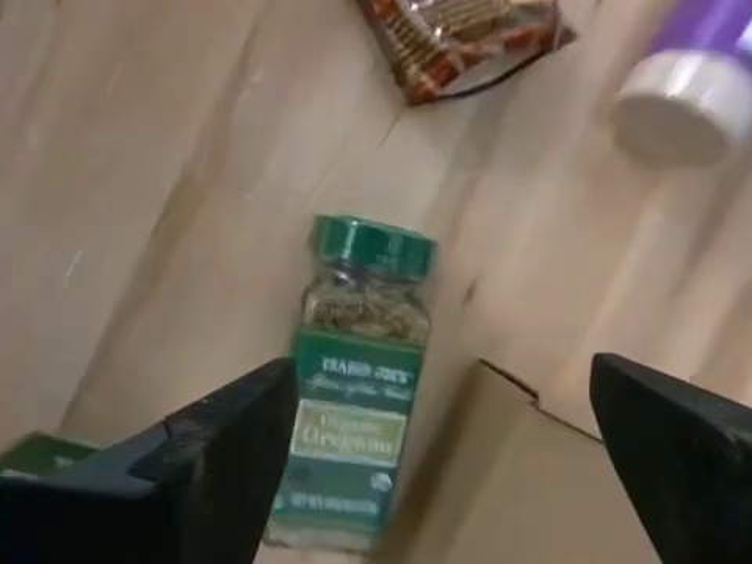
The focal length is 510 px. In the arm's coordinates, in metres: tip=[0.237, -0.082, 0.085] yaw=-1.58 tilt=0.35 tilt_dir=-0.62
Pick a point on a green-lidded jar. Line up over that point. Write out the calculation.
Green-lidded jar: pixel (356, 376)
Spot straight below the gripper: (389, 335)
Gap right in the image ≈ -0.011 m
Gap up in the image ≈ -0.013 m
Image right, in the arm's axes = (cos(yaw), sin(yaw)) = (cos(-1.58), sin(-1.58)) = (-0.009, -1.000)
Image up, in the arm's axes = (-sin(yaw), cos(yaw)) = (1.000, -0.009)
Move = gap right × image right + gap up × image up = -0.011 × (-0.009, -1.000) + (-0.013) × (1.000, -0.009) = (-0.013, 0.011) m
Target = tip + move = (0.237, -0.082) + (-0.013, 0.011) = (0.224, -0.071) m
Length of the move = √((-0.013)² + 0.011²) = 0.017 m
Already lined up (within 0.02 m)? 0.017 < 0.02, so yes
